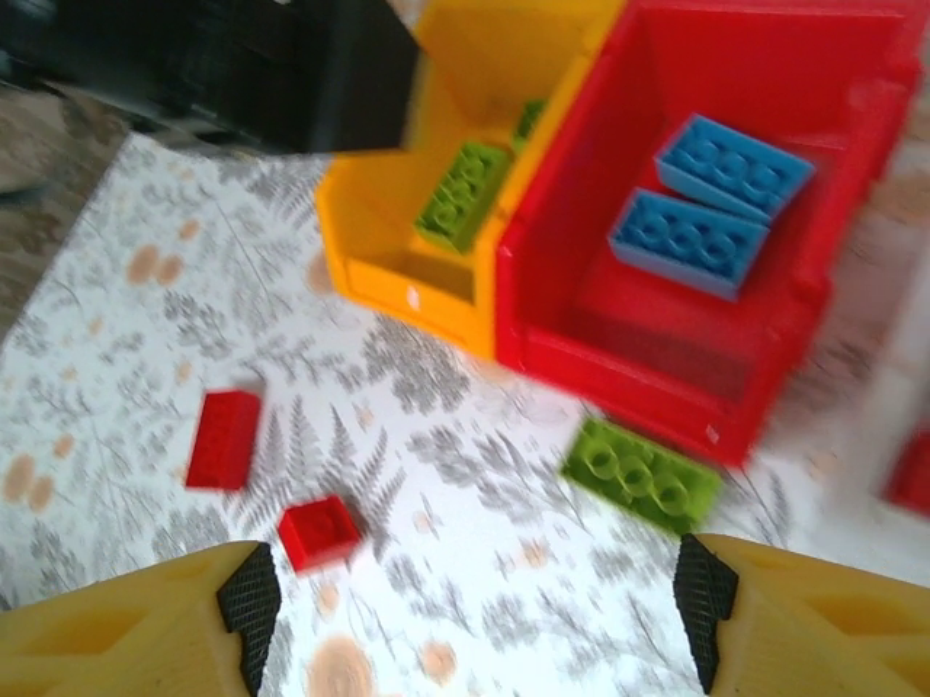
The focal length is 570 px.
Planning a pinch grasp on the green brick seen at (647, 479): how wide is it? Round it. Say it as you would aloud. three centimetres
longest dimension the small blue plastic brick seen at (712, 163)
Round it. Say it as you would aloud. six centimetres
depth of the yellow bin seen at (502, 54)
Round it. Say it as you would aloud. thirty-three centimetres
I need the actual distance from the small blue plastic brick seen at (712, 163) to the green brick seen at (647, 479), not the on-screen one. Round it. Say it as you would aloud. sixteen centimetres
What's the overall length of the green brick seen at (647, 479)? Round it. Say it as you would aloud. six centimetres
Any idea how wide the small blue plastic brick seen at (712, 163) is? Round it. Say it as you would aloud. four centimetres
